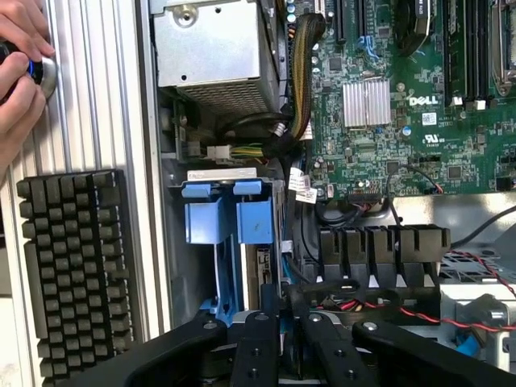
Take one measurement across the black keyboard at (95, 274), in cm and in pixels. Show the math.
Physical size ≈ 12.4 cm
Endpoints: (29, 282), (133, 270)
Apparent size = √((133 − 29)² + (282 − 270)²) = 105 px
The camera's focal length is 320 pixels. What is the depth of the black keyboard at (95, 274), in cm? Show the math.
Distance = focal length × physical size ÷ apparent size = 320 × 12.4 ÷ 105 = 37.8 cm
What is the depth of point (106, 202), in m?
0.36
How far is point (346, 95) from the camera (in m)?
0.31
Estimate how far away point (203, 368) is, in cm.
9.6
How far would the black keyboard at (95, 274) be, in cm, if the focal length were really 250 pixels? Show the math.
Distance = focal length × physical size ÷ apparent size = 250 × 12.4 ÷ 105 = 29.5 cm
